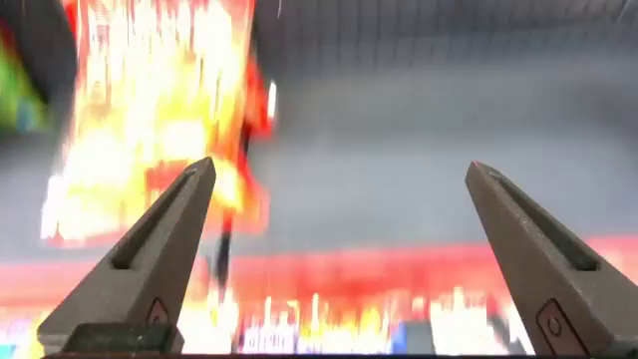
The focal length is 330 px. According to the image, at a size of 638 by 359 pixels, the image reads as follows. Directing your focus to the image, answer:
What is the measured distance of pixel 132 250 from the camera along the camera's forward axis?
0.274ft

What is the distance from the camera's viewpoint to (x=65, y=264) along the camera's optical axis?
244mm

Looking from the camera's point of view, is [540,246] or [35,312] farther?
[35,312]

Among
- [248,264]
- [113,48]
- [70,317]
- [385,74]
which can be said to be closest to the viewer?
[70,317]

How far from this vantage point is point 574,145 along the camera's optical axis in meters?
0.31

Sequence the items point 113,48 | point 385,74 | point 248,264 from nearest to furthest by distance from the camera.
point 248,264 < point 113,48 < point 385,74

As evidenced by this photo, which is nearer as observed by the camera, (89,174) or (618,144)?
(89,174)

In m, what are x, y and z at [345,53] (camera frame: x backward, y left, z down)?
(-0.431, -0.035, -0.176)

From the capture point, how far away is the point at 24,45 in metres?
0.40

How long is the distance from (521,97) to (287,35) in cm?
28.9

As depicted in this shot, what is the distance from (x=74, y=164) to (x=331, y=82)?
0.948ft

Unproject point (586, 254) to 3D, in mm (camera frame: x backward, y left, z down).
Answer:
(-80, -65, 17)

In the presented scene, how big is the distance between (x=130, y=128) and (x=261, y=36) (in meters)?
0.22

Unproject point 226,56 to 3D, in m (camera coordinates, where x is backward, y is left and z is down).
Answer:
(-0.281, 0.079, -0.112)

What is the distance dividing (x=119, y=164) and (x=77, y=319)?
0.744ft

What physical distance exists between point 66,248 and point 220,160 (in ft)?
0.45

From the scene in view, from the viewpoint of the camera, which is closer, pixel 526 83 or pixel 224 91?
pixel 224 91

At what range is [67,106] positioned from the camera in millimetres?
413

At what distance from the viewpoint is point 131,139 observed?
25.8cm

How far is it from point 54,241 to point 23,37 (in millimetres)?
307

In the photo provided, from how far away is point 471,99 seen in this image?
373 mm

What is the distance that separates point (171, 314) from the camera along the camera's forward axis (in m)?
0.09

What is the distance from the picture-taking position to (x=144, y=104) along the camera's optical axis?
262mm
